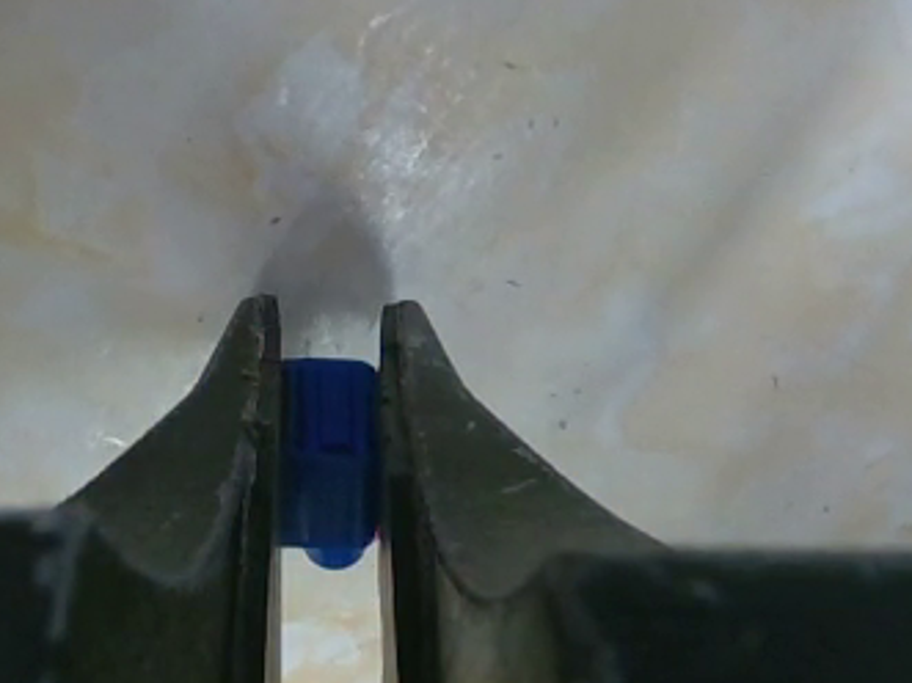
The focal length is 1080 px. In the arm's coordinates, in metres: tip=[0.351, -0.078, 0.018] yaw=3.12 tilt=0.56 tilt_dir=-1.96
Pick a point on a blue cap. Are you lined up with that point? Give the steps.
Blue cap: at (326, 453)
Where the gripper would land: (331, 310)
Error right in the picture ≈ -0.007 m
Error up in the picture ≈ -0.002 m
Picture right, in the arm's axes = (cos(yaw), sin(yaw)) = (cos(3.12), sin(3.12)) = (-1.000, 0.022)
Picture up, in the arm's axes = (-sin(yaw), cos(yaw)) = (-0.022, -1.000)
Move = error right × picture right + error up × picture up = -0.007 × (-1.000, 0.022) + (-0.002) × (-0.022, -1.000) = (0.007, 0.002) m
New position = tip + move = (0.351, -0.078) + (0.007, 0.002) = (0.358, -0.076) m
Distance to move = √(0.007² + 0.002²) = 0.007 m
Lined up (within 0.02 m)? 0.007 < 0.02, so yes
